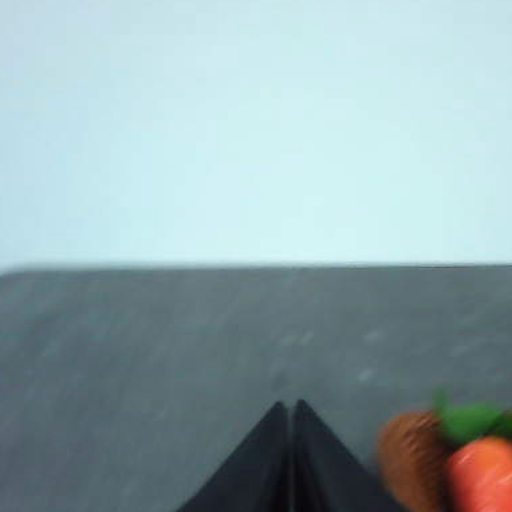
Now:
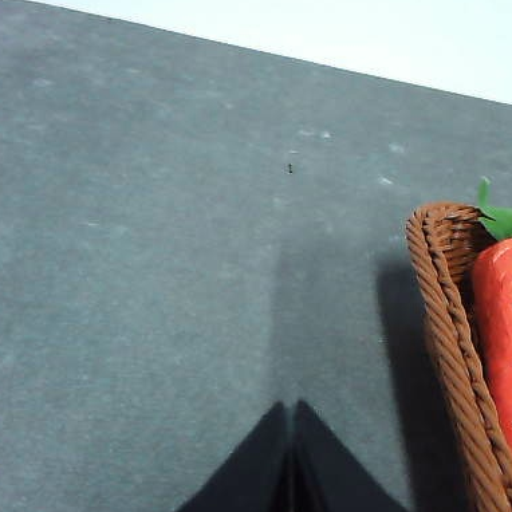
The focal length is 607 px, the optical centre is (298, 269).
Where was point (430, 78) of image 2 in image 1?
[395, 257]
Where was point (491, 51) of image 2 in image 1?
[442, 225]
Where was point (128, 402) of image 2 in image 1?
out of view
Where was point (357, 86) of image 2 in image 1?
[330, 279]
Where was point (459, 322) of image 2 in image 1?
out of view
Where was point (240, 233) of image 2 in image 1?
hidden
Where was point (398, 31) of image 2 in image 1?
[357, 225]
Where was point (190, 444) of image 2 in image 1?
out of view
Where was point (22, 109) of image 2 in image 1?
[33, 381]
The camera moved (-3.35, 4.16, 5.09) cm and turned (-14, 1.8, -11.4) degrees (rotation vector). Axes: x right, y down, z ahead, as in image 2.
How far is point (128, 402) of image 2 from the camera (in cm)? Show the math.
In image 1: out of view, so can't triangulate
Depth by eye ≈ 26.2 cm
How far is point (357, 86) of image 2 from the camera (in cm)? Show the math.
In image 1: (330, 279)
Lens distortion: small
With the camera's turn undone = (330, 279) rotated by (14, -1.8, 11.4) degrees = (324, 134)
Parallax in y = 134 − 86 = 48 px
Pixels from centre = 134 − 269 = -135 px
Depth = (focal length × move down − pixels from centre × move ahead) / parallax = (607 × 4.16 − (-135) × 5.09) / 48 = (2525.12 − (-687.15)) / 48 = 3212.27 / 48 = 66.9 cm
